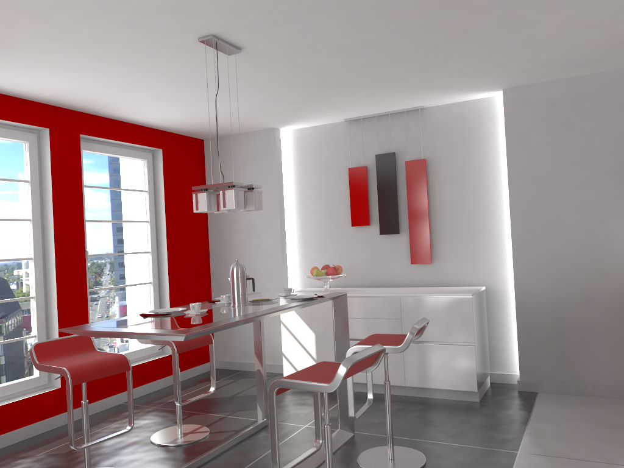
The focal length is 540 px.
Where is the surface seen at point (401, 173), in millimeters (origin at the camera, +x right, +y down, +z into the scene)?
(883, -596, 5308)

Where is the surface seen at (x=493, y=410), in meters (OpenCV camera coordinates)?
(1.39, 1.35, 4.15)

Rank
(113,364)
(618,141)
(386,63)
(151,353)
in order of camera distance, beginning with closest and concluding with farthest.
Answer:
1. (113,364)
2. (386,63)
3. (618,141)
4. (151,353)

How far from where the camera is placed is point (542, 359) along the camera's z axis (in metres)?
4.54

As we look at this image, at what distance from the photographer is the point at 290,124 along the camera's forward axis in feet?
18.5

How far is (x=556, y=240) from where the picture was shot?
4.48 meters

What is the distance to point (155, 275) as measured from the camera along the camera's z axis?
5524 millimetres

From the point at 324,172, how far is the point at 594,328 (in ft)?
9.51

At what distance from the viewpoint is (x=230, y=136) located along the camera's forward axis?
6000mm

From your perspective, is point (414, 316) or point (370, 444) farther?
point (414, 316)

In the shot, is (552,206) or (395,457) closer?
(395,457)

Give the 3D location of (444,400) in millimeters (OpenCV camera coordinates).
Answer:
(1098, 1375, 4476)

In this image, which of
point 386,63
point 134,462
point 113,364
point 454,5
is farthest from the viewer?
point 386,63

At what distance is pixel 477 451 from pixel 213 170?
404 centimetres

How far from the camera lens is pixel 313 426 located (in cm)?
400

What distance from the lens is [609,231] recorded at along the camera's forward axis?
4310 millimetres

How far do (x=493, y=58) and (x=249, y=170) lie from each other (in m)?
2.89

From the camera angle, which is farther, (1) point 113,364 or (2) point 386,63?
(2) point 386,63

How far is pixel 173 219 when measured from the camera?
5.64 m

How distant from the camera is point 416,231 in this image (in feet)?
17.0

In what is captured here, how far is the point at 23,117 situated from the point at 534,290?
4.36 m

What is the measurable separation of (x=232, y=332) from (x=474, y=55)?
3821 mm

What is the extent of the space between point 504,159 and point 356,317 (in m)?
1.94
